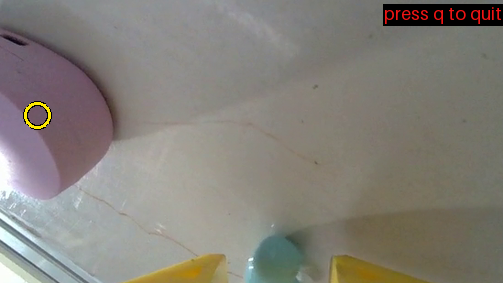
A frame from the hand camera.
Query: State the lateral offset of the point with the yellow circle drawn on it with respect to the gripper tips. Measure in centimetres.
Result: left 5.8 cm
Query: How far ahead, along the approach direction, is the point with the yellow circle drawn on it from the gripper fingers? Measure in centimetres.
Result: 1.0 cm
